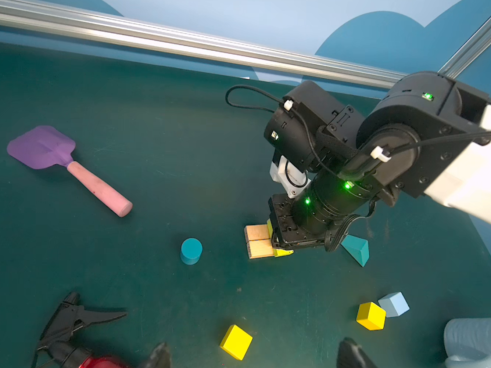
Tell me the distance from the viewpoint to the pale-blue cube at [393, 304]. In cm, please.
42.5cm.
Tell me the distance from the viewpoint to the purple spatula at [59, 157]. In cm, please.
36.3cm.
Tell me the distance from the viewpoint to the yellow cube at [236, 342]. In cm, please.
32.7cm.
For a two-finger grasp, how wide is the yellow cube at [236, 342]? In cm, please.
About 3.5cm.
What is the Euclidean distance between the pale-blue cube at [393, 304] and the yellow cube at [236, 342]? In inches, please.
About 11.1in, straight-line.
